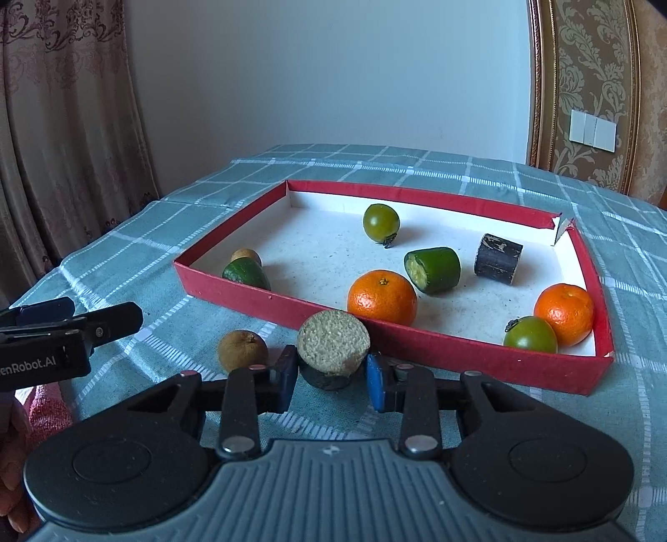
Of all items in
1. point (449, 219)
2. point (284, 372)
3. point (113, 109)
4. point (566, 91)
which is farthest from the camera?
point (113, 109)

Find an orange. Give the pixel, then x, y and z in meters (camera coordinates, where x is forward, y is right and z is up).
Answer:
(382, 297), at (0.176, 0.030, -0.011)

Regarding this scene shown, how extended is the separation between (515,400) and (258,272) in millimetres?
187

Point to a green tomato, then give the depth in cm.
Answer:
[380,222], 26.6 cm

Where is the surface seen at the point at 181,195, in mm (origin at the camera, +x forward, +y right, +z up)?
(474, -251, 139)

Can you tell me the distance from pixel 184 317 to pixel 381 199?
0.745ft

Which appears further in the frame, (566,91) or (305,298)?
(566,91)

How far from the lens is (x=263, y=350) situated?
173 mm

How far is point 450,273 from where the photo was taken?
0.209m

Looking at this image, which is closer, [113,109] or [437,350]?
[437,350]

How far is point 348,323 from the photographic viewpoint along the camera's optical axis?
145 mm

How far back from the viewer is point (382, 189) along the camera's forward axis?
0.321 metres

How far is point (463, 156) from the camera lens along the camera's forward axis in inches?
21.26

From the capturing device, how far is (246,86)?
0.783m

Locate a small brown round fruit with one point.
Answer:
[243,350]

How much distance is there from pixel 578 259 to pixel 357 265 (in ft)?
0.652

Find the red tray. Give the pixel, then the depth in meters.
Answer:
[459,350], 0.150 meters

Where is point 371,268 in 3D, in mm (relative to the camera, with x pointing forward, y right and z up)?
(256, 35, 8)

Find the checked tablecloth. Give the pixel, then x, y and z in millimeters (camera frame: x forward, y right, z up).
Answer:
[125,259], at (318, -245, 23)

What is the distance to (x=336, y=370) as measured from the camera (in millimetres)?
132

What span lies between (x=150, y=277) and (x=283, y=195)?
0.582ft

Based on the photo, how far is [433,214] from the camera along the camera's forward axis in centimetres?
30.4
